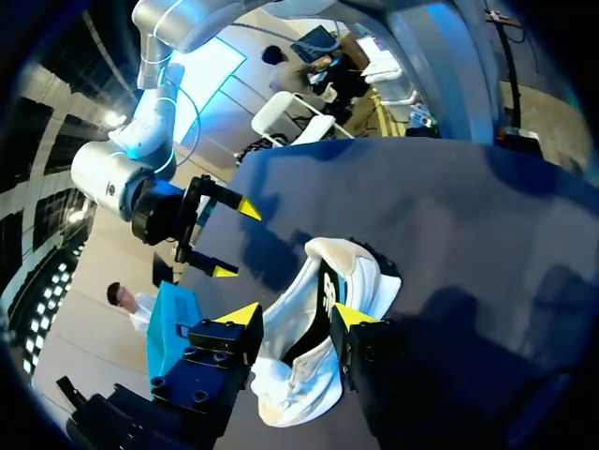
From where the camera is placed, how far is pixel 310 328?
0.734ft

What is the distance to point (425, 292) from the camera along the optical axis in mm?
190

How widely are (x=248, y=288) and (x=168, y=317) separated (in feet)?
0.93

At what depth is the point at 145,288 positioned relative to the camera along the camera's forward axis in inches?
74.76

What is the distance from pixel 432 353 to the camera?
148mm

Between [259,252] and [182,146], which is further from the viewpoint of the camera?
[182,146]

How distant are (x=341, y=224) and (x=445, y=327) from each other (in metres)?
0.23

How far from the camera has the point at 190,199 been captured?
0.780 feet

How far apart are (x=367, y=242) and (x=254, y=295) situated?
268 mm

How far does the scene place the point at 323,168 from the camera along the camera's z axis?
0.44 m

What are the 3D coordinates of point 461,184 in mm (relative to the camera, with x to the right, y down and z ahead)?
(227, -63, 199)

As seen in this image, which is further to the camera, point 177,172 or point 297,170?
point 177,172

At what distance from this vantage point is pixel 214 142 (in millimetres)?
1831

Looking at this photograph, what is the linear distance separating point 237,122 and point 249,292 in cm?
195.7

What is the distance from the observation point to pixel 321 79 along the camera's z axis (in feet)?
5.12

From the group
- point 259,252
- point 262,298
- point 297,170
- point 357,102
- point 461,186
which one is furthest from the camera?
point 357,102

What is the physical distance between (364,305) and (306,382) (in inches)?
4.01

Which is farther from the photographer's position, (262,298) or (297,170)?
(297,170)

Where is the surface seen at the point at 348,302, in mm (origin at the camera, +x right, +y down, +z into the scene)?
(45, 65, 165)

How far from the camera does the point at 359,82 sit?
5.912 ft

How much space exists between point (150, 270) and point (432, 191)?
2.88 meters

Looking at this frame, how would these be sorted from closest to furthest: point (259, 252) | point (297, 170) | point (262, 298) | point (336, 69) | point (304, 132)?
point (262, 298) < point (259, 252) < point (297, 170) < point (304, 132) < point (336, 69)

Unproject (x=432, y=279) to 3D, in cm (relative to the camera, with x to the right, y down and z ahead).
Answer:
(16.0, 6.0, 19.0)
